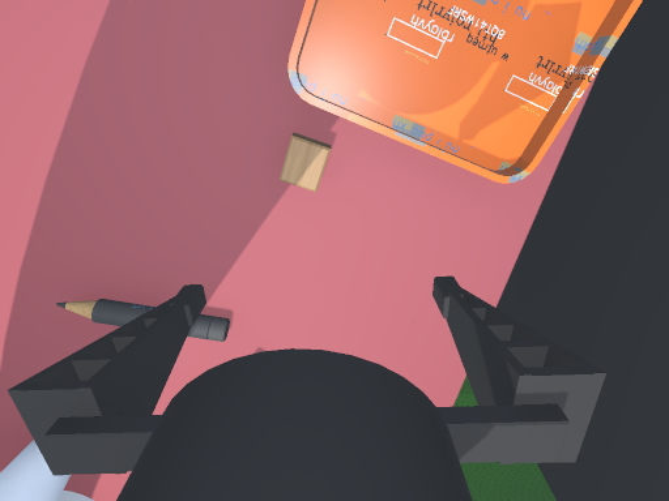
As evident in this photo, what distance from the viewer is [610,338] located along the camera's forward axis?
0.57 metres

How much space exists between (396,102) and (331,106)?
0.140ft

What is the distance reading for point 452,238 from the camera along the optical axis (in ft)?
0.86

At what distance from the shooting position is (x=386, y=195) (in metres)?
0.25

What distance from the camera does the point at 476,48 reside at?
0.21m

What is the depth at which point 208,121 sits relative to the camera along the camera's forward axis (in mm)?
225

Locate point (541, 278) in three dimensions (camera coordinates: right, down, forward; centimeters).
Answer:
(43.8, 5.9, 76.0)

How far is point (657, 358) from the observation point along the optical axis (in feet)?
1.63

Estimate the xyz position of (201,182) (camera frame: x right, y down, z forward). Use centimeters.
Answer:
(-8.9, -4.6, 24.1)

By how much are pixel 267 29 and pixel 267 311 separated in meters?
0.19

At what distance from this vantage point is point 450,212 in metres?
0.25

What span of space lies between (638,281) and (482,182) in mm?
475

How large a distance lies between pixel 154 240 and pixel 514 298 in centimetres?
81.6

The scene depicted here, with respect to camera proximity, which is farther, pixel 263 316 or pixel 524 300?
pixel 524 300

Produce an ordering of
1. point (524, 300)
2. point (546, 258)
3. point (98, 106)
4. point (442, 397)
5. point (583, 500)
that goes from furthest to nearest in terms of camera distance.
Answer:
point (524, 300)
point (546, 258)
point (583, 500)
point (442, 397)
point (98, 106)

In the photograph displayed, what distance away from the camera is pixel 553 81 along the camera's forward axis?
21.4 centimetres

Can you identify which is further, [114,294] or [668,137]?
[668,137]
